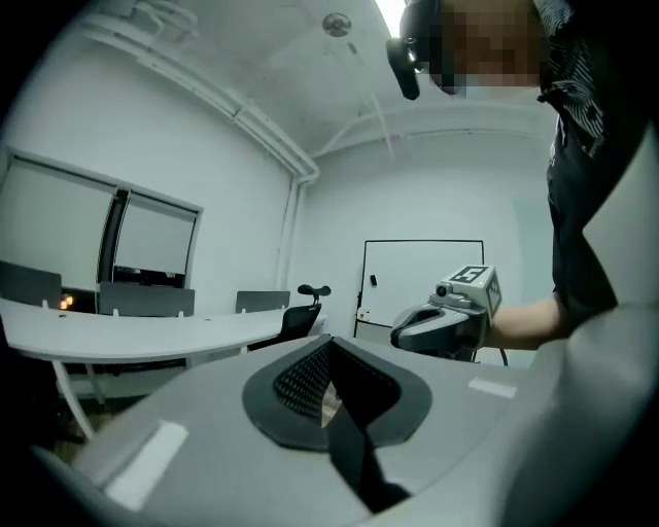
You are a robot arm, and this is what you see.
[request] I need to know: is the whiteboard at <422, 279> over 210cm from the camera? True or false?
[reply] false
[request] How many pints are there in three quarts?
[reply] Six pints
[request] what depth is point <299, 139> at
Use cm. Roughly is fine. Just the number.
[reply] 218
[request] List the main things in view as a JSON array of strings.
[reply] ["whiteboard", "person", "white table", "office chair", "windows with blinds", "ceiling pipes", "black gripper"]
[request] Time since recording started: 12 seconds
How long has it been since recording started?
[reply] 12 seconds
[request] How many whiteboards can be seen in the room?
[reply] One
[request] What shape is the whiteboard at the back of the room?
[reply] Rectangular
